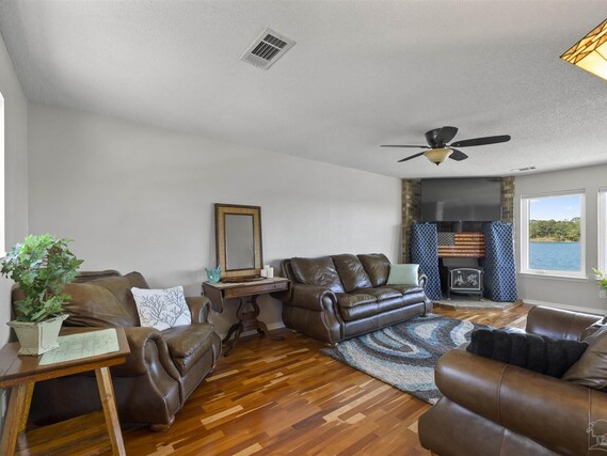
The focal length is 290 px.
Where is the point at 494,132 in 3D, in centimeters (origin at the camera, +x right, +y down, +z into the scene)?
(209, -104, 321)

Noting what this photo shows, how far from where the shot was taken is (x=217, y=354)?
104 inches

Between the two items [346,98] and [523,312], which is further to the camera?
[523,312]

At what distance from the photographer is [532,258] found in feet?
18.3

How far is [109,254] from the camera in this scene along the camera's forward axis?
2.86 m

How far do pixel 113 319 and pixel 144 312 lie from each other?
0.29m

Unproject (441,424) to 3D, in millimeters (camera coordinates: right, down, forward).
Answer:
(708, 1009, 1510)

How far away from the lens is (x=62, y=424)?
6.21 feet

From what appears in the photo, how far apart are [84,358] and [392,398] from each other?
2063 millimetres

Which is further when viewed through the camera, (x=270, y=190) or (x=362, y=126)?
(x=270, y=190)

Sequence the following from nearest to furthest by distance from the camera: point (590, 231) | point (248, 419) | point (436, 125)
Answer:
point (248, 419) < point (436, 125) < point (590, 231)

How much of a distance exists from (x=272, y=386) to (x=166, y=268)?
1673 mm

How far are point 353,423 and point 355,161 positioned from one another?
351 centimetres

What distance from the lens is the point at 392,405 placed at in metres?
2.20

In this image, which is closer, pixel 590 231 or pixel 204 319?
pixel 204 319

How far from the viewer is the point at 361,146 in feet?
12.4

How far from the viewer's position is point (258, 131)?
327 centimetres

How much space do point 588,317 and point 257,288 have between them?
2807 mm

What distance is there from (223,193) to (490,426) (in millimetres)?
3229

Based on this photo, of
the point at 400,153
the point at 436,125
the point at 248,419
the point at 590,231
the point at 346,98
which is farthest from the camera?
the point at 590,231

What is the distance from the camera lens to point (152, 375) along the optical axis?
1854 mm

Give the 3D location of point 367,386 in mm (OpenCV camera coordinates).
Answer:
(542, 1333, 2484)

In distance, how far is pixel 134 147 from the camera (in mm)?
3039
